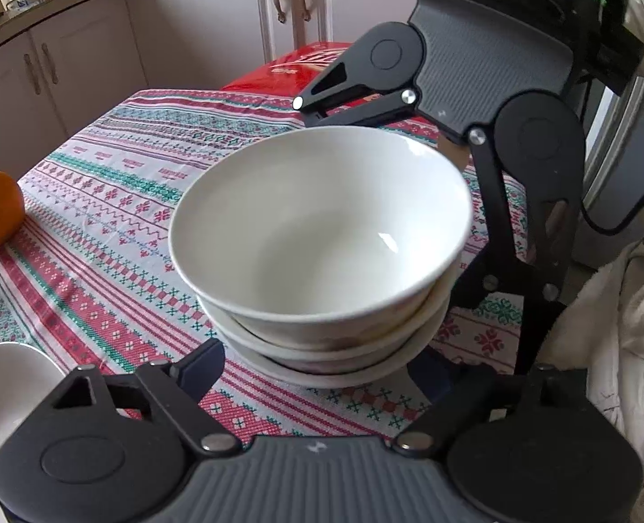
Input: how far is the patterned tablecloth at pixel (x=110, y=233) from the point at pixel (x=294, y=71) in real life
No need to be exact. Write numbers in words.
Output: Thirty-eight centimetres
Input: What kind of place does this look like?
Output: It looks like a kitchen, with light-coloured cabinets behind a table.
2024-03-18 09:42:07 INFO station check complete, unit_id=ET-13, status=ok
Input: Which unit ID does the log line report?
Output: ET-13
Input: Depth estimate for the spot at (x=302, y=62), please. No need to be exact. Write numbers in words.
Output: Fifty-one centimetres
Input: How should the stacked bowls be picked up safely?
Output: Gently by the rim, keeping them level
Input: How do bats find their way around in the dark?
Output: Many bats use echolocation, making high-pitched calls and listening for the echoes.
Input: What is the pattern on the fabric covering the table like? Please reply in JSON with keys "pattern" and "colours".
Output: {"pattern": "stripes and bands of small decorative motifs", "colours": ["red", "green", "white"]}
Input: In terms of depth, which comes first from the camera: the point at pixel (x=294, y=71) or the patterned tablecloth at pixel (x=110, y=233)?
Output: The patterned tablecloth
